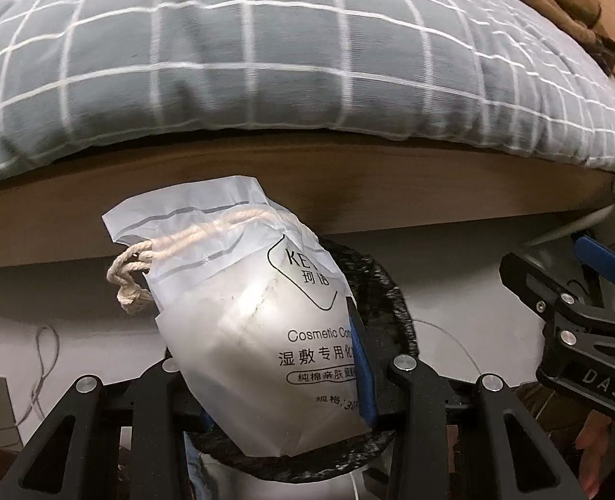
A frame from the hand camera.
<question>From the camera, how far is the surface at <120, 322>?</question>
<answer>49.7 centimetres</answer>
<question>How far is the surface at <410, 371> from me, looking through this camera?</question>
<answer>7.6 centimetres</answer>
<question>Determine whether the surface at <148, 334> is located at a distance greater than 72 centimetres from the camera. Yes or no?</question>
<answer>no</answer>
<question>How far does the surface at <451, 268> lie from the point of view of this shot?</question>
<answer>67.4 centimetres</answer>
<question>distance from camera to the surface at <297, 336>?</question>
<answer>7.5 centimetres</answer>
